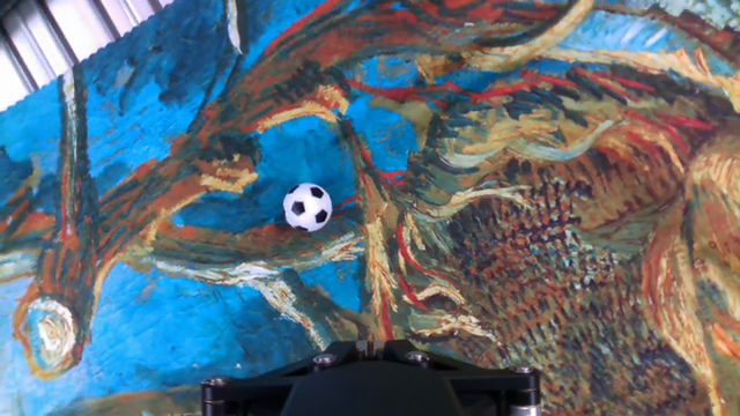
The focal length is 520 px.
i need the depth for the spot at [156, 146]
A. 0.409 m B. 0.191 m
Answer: A.
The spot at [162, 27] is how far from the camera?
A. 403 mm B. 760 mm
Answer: A.
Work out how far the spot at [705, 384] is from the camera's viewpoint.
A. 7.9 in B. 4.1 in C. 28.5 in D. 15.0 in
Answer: D.
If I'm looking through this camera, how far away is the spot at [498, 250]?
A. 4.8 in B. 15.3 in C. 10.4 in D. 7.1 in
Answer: B.
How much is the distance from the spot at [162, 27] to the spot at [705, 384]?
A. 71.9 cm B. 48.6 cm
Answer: B.
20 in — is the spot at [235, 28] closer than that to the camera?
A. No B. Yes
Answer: B.
